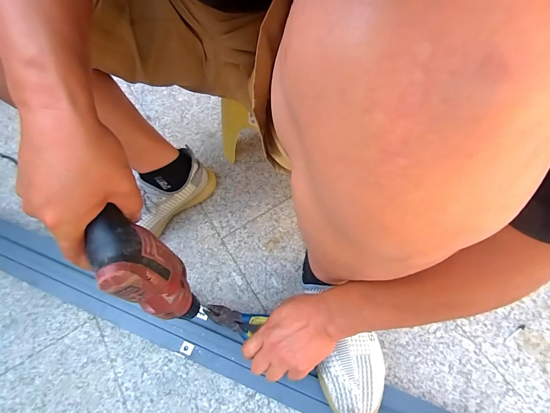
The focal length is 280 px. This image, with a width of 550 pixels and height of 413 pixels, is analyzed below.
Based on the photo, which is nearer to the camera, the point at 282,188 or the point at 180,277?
the point at 180,277

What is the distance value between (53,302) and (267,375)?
1.673 feet

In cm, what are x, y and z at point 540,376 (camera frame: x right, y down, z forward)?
(48.1, 30.9, 51.6)

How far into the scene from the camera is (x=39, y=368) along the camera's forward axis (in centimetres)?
56.0

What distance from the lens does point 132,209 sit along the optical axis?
304 millimetres

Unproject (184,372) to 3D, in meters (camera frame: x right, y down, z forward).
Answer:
(-0.173, 0.316, 0.544)

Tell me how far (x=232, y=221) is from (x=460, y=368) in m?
0.537

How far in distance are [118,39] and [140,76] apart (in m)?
0.057

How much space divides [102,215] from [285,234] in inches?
16.70

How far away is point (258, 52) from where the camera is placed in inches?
9.71

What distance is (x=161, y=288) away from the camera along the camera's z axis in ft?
1.091

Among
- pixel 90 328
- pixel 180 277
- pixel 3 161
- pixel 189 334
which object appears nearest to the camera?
pixel 180 277

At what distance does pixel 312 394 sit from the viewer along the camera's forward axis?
0.473m

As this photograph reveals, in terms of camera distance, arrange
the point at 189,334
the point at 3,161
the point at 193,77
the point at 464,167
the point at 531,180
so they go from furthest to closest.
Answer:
the point at 3,161
the point at 189,334
the point at 193,77
the point at 464,167
the point at 531,180

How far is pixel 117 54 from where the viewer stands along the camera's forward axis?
367 millimetres

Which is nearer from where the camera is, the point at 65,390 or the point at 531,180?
the point at 531,180

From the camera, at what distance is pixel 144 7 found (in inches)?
13.40

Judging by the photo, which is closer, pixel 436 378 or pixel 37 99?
pixel 37 99

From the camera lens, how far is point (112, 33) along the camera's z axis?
0.340m

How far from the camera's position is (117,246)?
27.5 centimetres

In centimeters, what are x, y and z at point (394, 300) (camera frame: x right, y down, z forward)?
(11.7, 9.3, 27.9)

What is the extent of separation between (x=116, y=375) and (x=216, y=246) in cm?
30.8

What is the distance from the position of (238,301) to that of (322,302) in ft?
0.853
